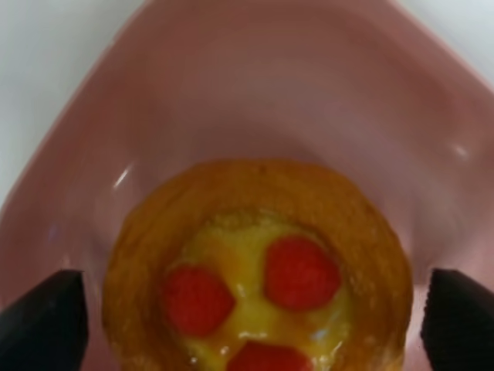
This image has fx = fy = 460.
the bowl near <255, 86> offset from fingertips: left: 0.2 centimetres; up: 5.0 centimetres; forward: 3.7 centimetres
